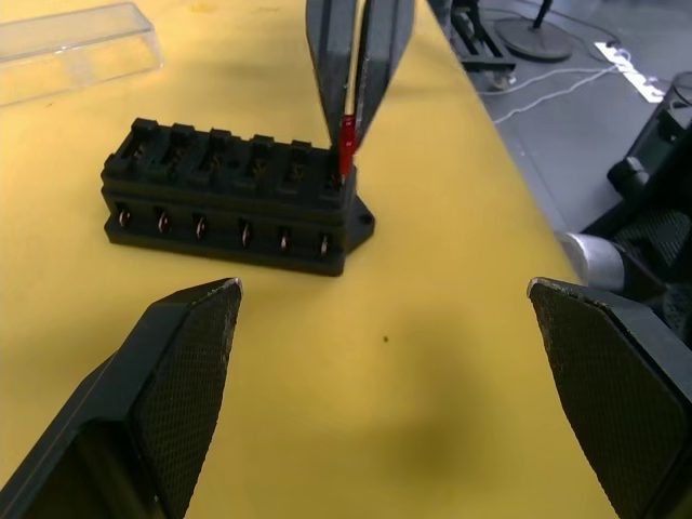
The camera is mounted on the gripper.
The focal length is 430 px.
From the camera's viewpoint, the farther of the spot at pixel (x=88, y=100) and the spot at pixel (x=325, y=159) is the spot at pixel (x=88, y=100).
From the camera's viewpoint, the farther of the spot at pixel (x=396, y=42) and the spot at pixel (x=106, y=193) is the spot at pixel (x=106, y=193).
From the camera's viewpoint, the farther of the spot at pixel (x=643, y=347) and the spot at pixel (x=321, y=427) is the spot at pixel (x=321, y=427).
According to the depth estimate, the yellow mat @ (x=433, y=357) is 14.3 cm from the camera.
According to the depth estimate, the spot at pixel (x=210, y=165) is 15.8 cm from the camera.
